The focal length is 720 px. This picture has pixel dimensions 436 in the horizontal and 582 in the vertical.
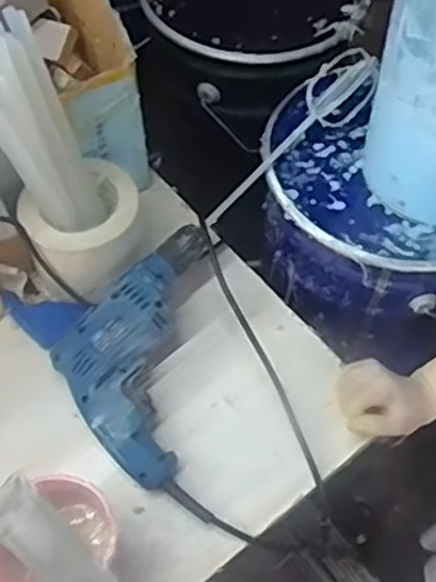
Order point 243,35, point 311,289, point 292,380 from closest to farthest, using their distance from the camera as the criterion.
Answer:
1. point 292,380
2. point 311,289
3. point 243,35

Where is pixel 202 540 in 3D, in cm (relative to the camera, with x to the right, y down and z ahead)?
(-1.4, 22.5, 65.6)

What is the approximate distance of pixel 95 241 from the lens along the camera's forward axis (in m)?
0.709

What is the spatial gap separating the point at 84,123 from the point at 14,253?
151 millimetres

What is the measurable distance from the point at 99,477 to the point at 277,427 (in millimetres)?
177

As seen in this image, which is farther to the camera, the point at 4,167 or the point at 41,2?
the point at 41,2

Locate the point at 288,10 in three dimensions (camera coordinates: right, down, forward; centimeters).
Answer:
(9.1, -36.4, 92.2)

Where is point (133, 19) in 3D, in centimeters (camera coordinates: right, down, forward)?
(-12.7, -40.9, 107.9)

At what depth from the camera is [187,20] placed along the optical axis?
3.028 feet

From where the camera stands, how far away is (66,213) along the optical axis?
77.2 centimetres

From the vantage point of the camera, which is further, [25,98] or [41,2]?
[41,2]

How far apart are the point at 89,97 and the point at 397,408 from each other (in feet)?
1.397

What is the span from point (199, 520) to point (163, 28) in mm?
597

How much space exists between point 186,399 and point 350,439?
167 millimetres

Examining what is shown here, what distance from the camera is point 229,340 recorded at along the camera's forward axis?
0.767 metres

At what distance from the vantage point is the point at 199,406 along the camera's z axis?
2.383 ft

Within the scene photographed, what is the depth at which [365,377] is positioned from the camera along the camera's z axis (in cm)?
70.0

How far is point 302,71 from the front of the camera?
90.0 cm

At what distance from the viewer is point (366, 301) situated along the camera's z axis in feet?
2.559

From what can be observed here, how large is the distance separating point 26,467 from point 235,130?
1.695 feet

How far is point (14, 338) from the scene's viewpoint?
760 mm

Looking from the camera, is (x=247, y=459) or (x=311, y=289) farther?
(x=311, y=289)

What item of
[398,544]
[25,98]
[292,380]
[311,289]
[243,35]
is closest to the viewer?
[25,98]
